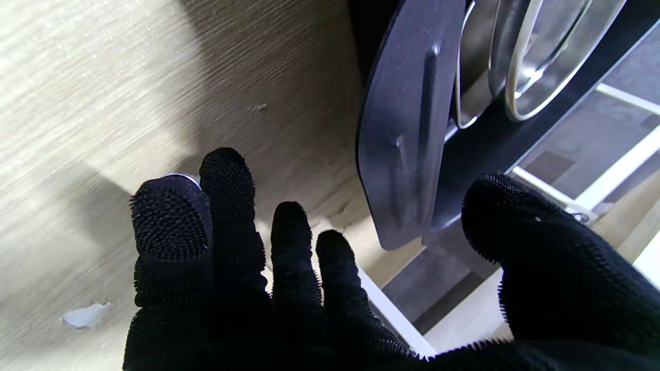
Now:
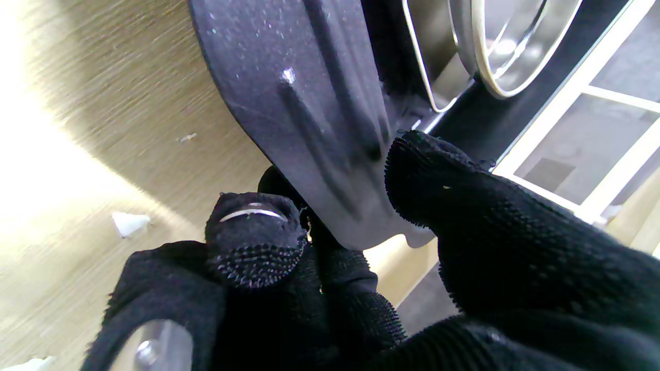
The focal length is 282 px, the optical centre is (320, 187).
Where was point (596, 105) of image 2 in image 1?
[602, 105]
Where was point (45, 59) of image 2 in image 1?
[153, 19]
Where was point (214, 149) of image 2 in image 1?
[277, 120]
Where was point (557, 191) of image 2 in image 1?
[554, 184]
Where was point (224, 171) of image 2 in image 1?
[280, 142]
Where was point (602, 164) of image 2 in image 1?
[601, 162]
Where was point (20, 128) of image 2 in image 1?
[121, 86]
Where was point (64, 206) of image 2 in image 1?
[145, 165]
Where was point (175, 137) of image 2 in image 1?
[248, 106]
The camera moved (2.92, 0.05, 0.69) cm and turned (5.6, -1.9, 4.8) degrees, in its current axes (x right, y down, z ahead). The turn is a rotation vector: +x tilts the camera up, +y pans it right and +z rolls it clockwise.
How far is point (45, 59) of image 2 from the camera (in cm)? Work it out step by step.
In image 1: (153, 19)
Lens distortion: too large to triangulate
Depth by eye ≈ 7.7 cm
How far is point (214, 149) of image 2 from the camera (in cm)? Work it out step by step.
In image 1: (277, 120)
Lens distortion: small
With the camera's turn undone = (277, 120) rotated by (-5.6, 1.9, -4.8) degrees = (283, 152)
Shift in x = 283 − 214 = 69 px
Pixels from centre = 283 − 320 = -37 px
Depth = (focal length × move right − pixels from centre × move ahead) / shift = (282 × 2.92 − (-37) × 0.69) / 69 = (823.44 − (-25.53)) / 69 = 848.97 / 69 = 12.3 cm
